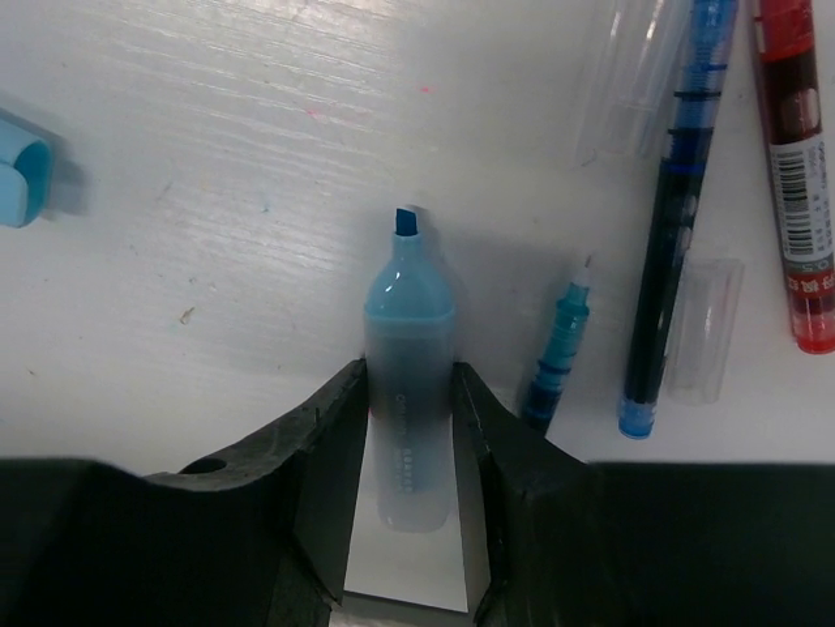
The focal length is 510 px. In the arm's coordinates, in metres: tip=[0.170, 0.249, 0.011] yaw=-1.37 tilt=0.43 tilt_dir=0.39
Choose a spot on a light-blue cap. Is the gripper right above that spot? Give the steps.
Light-blue cap: pixel (24, 153)
Where the gripper would land: (408, 375)
Offset right in the image ≈ -0.088 m
Offset up in the image ≈ 0.064 m
Image right, in the arm's axes = (cos(yaw), sin(yaw)) = (cos(-1.37), sin(-1.37)) = (0.199, -0.980)
Image up, in the arm's axes = (-sin(yaw), cos(yaw)) = (0.980, 0.199)
Move = offset right · image right + offset up · image up = -0.088 · (0.199, -0.980) + 0.064 · (0.980, 0.199) = (0.045, 0.099) m
Goal = tip + move = (0.170, 0.249) + (0.045, 0.099) = (0.215, 0.348) m
Distance to move = √(0.045² + 0.099²) = 0.109 m
Lined up (within 0.02 m)? 0.109 ≥ 0.02, so no
